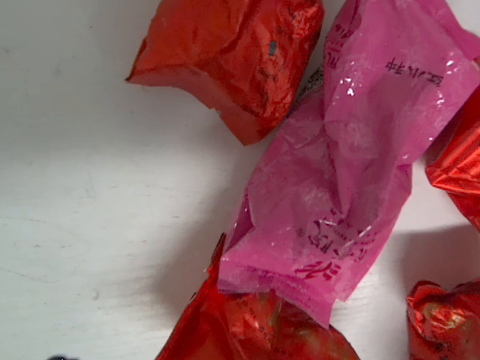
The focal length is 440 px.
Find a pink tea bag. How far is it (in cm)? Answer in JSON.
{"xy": [331, 180], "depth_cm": 15.1}
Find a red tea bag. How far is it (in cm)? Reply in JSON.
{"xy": [247, 345], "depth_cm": 14.8}
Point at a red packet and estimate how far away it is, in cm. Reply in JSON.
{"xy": [234, 28], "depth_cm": 13.9}
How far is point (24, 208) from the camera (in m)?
0.159
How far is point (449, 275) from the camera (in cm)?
20.8
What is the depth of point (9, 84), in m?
0.154
